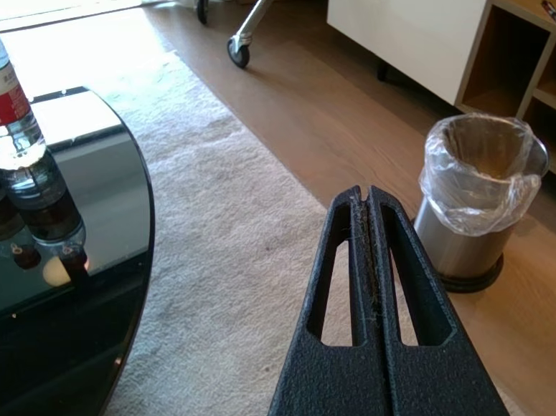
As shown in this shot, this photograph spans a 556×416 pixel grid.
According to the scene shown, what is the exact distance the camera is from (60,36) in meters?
1.781

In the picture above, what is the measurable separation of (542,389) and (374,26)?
113.2 centimetres

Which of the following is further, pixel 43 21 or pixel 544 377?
pixel 43 21

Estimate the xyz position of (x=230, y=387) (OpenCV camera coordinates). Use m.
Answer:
(-0.084, 0.320, 0.831)

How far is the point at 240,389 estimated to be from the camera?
0.826m

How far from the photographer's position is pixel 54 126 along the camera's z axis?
61.1cm

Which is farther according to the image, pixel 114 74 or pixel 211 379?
pixel 114 74

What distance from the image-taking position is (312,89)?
61.05 inches

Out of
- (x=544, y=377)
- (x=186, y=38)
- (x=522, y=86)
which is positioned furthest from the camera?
(x=186, y=38)

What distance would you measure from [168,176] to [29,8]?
1.244 metres

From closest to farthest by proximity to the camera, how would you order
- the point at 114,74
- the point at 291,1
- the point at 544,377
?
the point at 544,377, the point at 114,74, the point at 291,1

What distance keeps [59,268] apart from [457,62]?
3.647ft

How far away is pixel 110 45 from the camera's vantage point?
5.725 ft

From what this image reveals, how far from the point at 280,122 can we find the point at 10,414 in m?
1.152

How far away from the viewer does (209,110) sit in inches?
57.04

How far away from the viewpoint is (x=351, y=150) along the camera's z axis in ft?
4.332

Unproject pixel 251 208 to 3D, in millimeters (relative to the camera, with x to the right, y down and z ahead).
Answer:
(-62, 4, 1147)

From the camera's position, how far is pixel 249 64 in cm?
166.4

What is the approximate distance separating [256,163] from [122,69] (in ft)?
2.182

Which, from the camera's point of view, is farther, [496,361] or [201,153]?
[201,153]

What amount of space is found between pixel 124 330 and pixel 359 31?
4.557 ft

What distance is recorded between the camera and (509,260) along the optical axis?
1.024 metres

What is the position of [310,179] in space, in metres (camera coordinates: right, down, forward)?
(0.085, -0.073, 1.229)
